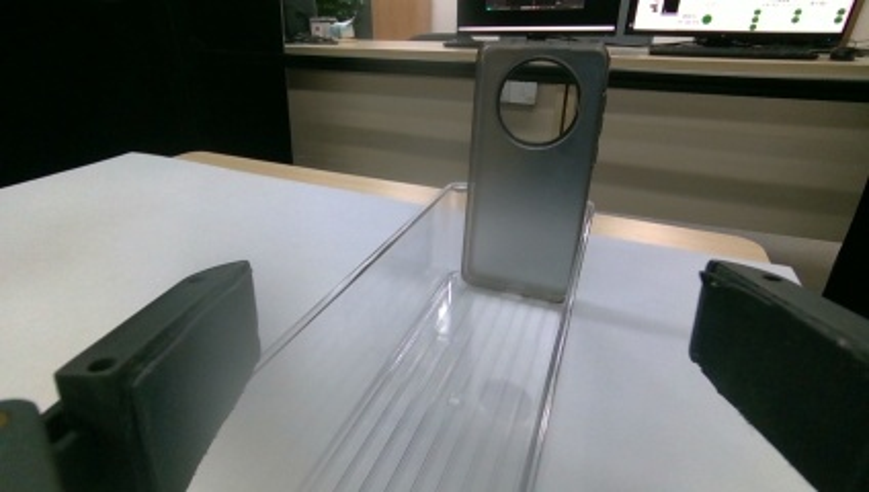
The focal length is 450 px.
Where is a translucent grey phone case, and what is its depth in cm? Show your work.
Pixel: (529, 179)
Endpoints: (523, 294), (544, 42)
Apparent span = sqrt((544 - 523)**2 + (294 - 42)**2) = 253 px
Real span ~ 16.5 cm
Distance = focal length * real span / apparent span = 450 * 16.5 / 253 = 29.3 cm
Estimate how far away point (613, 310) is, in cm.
30.1
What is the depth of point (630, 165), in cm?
138.8
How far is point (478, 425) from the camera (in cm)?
21.8
